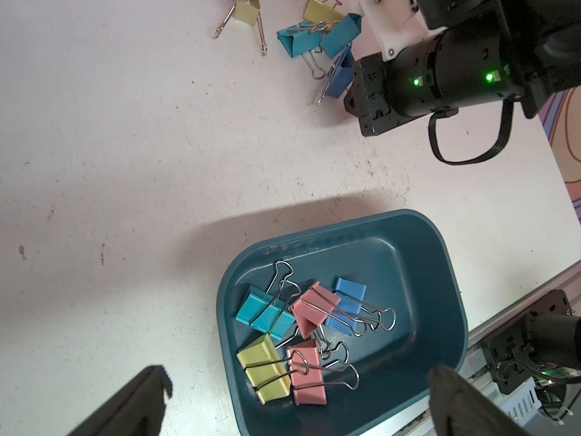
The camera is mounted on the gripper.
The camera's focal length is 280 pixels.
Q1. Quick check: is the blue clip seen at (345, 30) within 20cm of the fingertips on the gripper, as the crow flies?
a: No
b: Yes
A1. a

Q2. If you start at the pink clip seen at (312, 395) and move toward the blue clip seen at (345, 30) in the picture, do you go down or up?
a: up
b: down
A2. a

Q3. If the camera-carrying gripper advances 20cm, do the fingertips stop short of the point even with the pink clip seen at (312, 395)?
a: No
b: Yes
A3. a

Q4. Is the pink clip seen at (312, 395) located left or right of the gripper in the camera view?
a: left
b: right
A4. b

